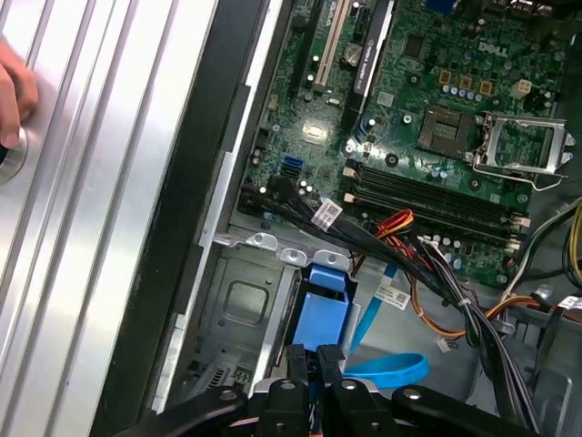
Need depth of the spot at pixel [370, 62] from the camera.
1: 51.0 cm
2: 72.9 cm
3: 24.9 cm
4: 35.6 cm
3
Need depth of the spot at pixel [485, 26] from the camera.
1: 10.6 cm
2: 22.1 cm
3: 15.3 cm
4: 32.0 cm
4
Need depth of the spot at pixel [254, 207] from the camera.
1: 77.4 cm
2: 31.0 cm
3: 49.0 cm
4: 122.4 cm
2
Need depth of the spot at pixel [499, 117] from the camera.
1: 17.9 cm
2: 10.5 cm
3: 30.8 cm
3
